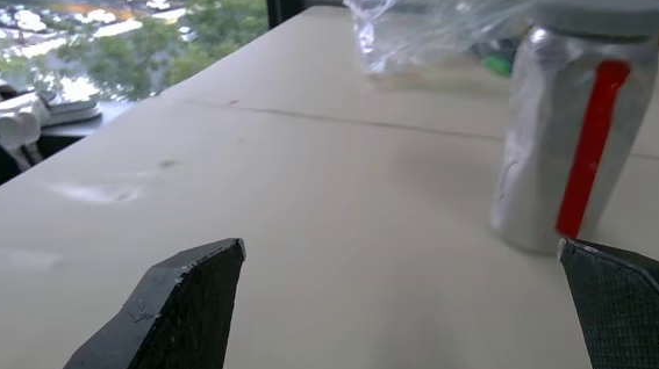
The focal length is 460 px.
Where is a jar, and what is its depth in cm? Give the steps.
Location: (577, 122)
Edge pixels: (510, 110), (638, 132)
Apparent span = √((638 − 510)² + (132 − 110)²) = 130 px
Physical span ≈ 4.7 cm
Distance = focal length × physical span / apparent span = 460 × 4.7 / 130 = 16.6 cm
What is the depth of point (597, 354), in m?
0.085
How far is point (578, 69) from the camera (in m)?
0.159
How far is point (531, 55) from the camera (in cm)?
16.9
